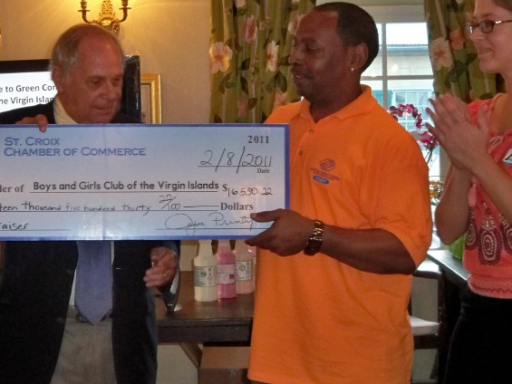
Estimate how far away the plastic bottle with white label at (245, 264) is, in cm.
337.3
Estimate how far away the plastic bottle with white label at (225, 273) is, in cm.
324.4
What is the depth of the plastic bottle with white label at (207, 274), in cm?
320.5
